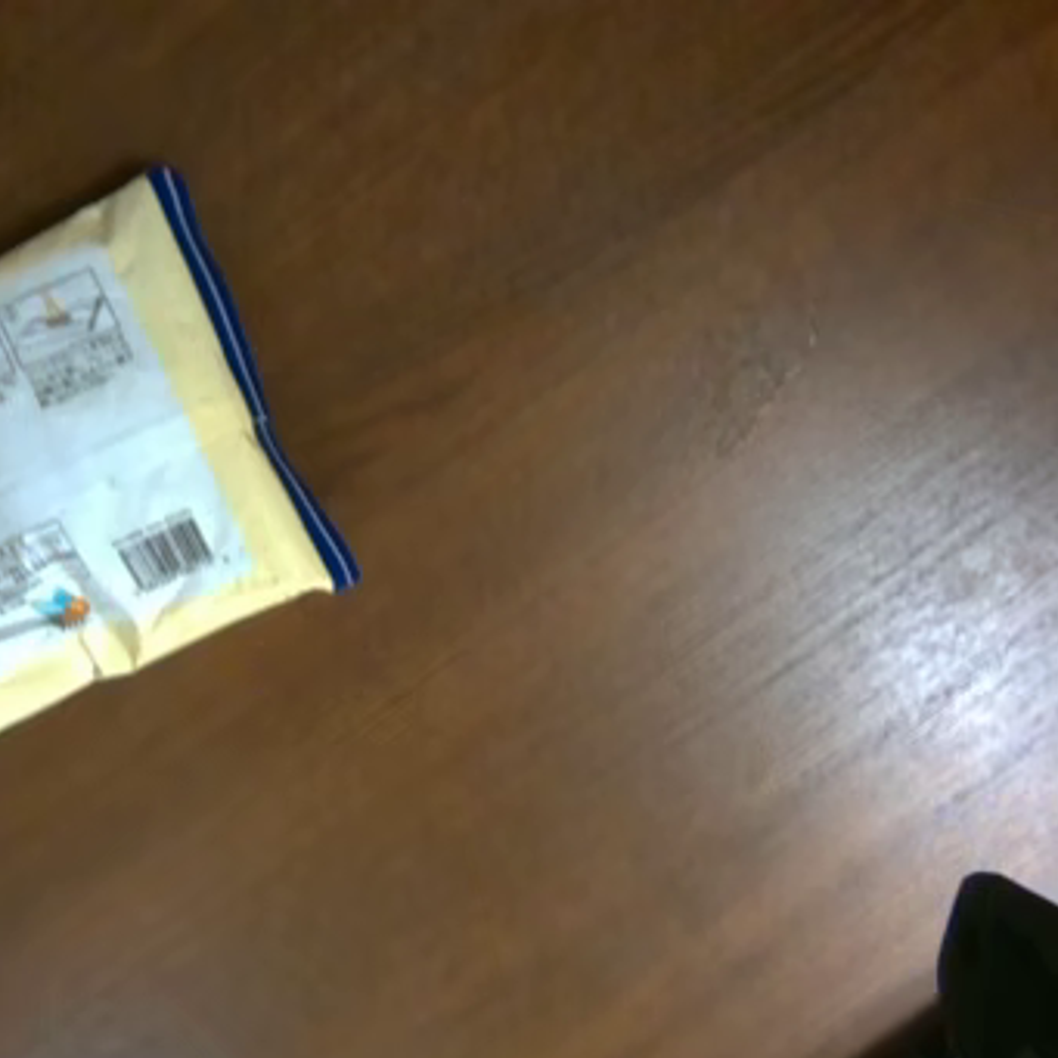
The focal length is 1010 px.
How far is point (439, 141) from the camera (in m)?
0.316
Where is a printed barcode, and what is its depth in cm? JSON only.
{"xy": [162, 553], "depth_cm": 30.5}
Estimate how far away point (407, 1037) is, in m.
0.381
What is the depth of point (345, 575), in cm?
32.2
